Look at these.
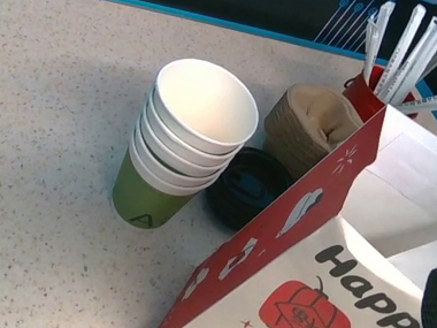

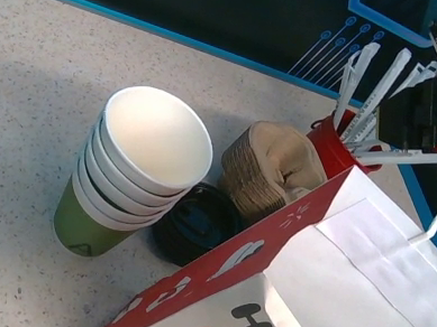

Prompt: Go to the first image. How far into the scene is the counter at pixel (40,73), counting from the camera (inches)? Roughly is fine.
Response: Approx. 21 inches.

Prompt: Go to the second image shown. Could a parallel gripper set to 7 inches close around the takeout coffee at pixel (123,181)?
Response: Yes.

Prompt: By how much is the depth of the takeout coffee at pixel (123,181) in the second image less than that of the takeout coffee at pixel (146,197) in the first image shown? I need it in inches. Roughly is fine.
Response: 3 inches.

